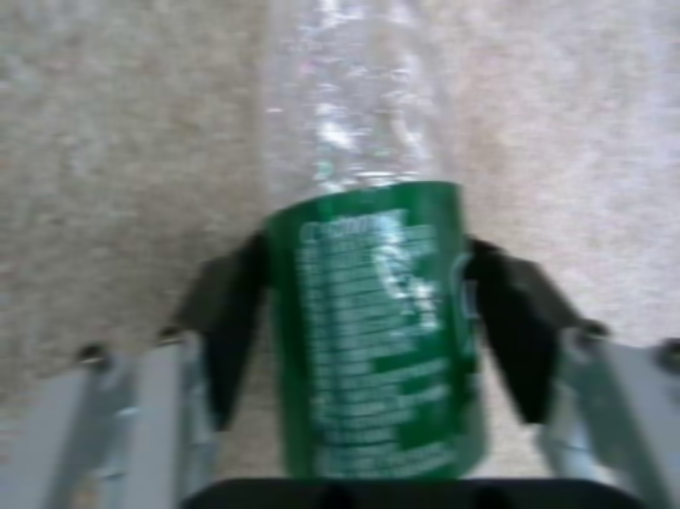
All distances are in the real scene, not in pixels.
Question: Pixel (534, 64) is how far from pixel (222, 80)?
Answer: My estimate is 189 mm.

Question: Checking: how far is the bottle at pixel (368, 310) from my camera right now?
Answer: The bottle at pixel (368, 310) sits about 88 mm away.

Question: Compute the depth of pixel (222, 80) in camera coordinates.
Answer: Roughly 123 mm.

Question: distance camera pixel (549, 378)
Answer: Depth: 86 mm.

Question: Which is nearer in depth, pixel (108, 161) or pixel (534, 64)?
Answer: Pixel (108, 161) is closer to the camera.

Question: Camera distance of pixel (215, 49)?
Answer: It's roughly 122 mm from the lens.

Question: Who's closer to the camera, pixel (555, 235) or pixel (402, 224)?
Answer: Pixel (402, 224), by the look of it.

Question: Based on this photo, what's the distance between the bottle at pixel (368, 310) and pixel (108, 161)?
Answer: Around 88 mm.

